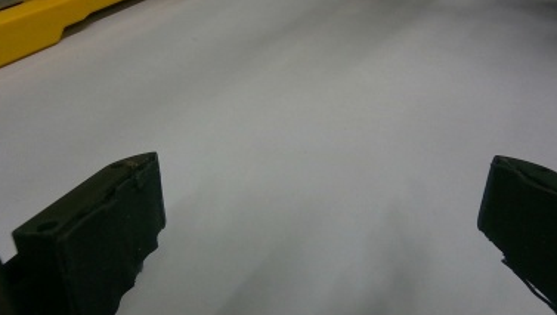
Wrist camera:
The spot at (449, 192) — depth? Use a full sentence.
From where the picture was taken, the spot at (449, 192) is about 15.8 centimetres away.
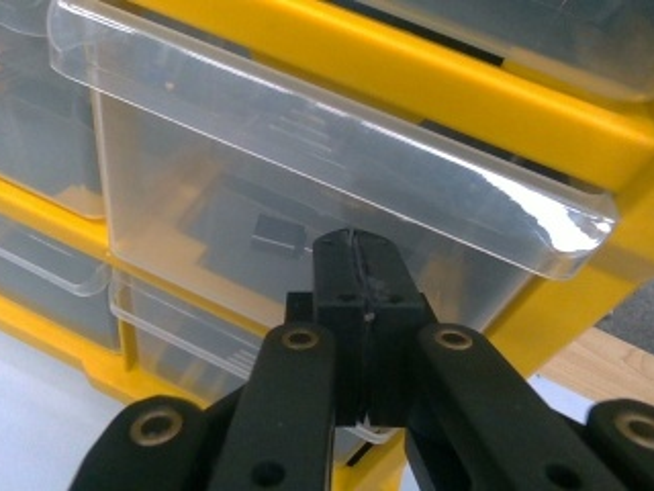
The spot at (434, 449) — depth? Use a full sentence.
From where the picture was taken, the spot at (434, 449) is about 7.1 centimetres away.
